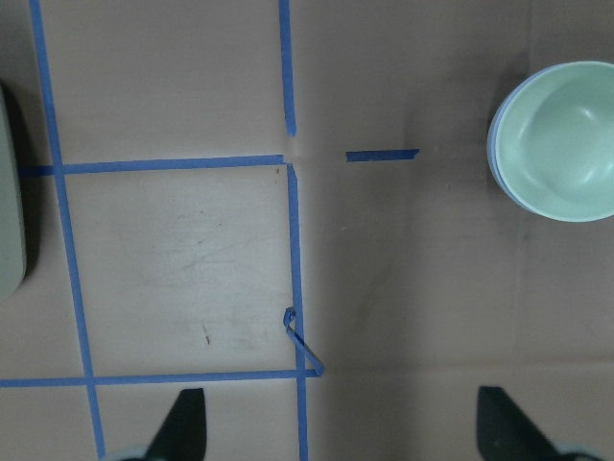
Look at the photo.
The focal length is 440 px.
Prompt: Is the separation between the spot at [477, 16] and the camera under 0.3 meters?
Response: no

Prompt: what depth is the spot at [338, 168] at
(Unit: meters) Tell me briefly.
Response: 0.455 meters from the camera.

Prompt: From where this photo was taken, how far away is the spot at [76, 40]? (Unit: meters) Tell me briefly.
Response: Estimated at 0.431 meters.

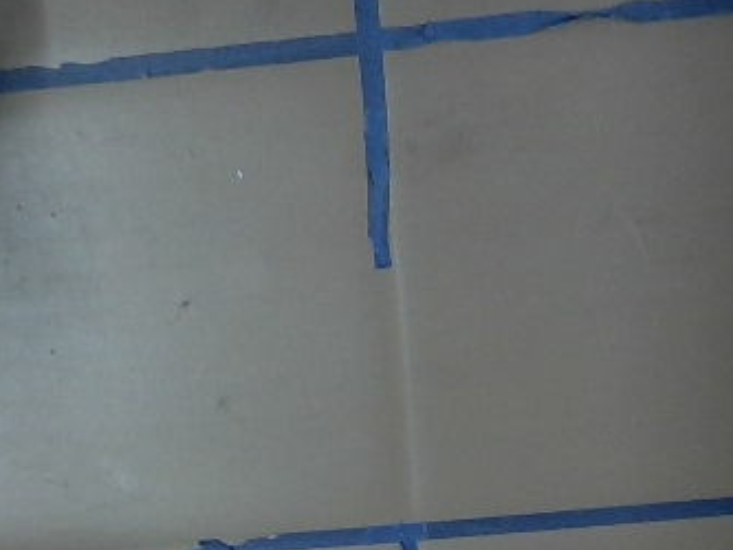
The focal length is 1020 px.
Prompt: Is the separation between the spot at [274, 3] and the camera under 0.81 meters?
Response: yes

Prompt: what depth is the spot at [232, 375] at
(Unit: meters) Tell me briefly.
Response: 0.474 meters from the camera.

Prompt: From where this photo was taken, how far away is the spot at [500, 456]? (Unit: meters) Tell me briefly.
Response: Estimated at 0.491 meters.

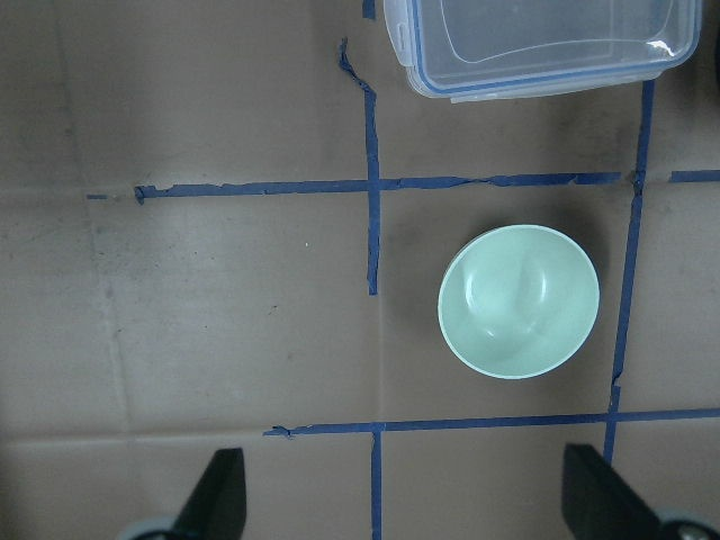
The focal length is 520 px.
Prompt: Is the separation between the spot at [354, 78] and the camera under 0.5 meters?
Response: yes

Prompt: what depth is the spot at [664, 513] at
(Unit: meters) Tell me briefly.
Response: 0.554 meters from the camera.

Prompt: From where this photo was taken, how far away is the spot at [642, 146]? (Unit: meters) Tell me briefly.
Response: Estimated at 0.457 meters.

